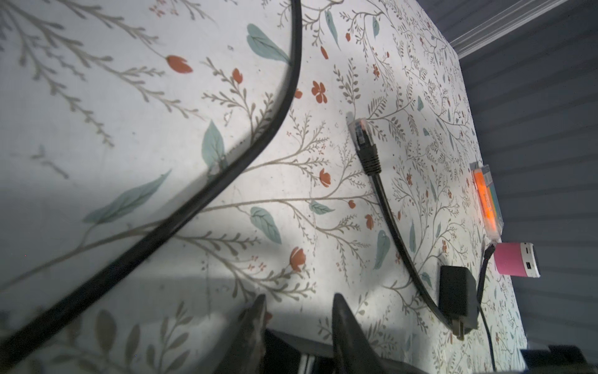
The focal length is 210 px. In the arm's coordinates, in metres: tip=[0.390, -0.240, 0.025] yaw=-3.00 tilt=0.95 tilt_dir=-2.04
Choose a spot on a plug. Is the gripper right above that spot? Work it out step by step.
Plug: at (363, 139)
Spot straight below the gripper: (279, 302)
Gap right in the picture ≈ 0.067 m
Gap up in the picture ≈ 0.100 m
Picture right, in the arm's axes = (cos(yaw), sin(yaw)) = (cos(-3.00), sin(-3.00)) = (-0.990, -0.141)
Picture up, in the arm's axes = (-sin(yaw), cos(yaw)) = (0.141, -0.990)
Move = gap right * picture right + gap up * picture up = 0.067 * (-0.990, -0.141) + 0.100 * (0.141, -0.990) = (-0.052, -0.108) m
Target = tip + move = (0.390, -0.240) + (-0.052, -0.108) = (0.338, -0.348) m
Length of the move = sqrt((-0.052)^2 + (-0.108)^2) = 0.120 m
Lined up (within 0.02 m)? 0.120 >= 0.02, so no
